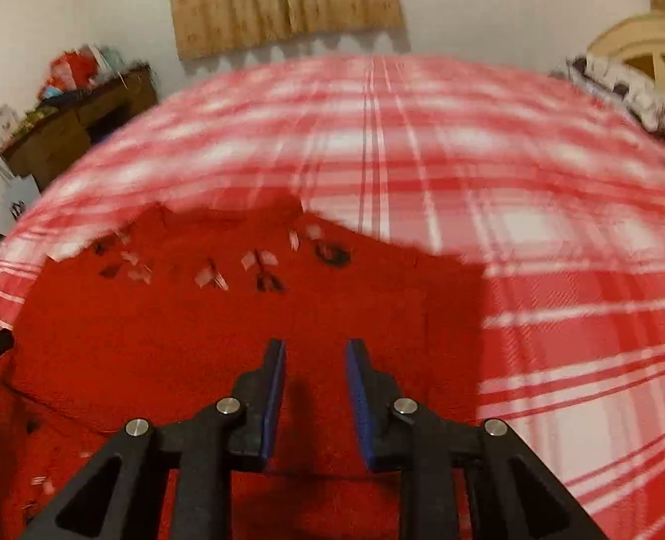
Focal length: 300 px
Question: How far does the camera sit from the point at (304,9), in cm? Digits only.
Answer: 130.5

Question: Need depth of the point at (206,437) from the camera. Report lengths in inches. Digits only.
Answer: 2.4

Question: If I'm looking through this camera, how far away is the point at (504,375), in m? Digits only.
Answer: 0.138

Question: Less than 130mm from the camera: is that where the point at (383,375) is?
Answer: Yes

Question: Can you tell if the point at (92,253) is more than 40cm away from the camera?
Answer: No

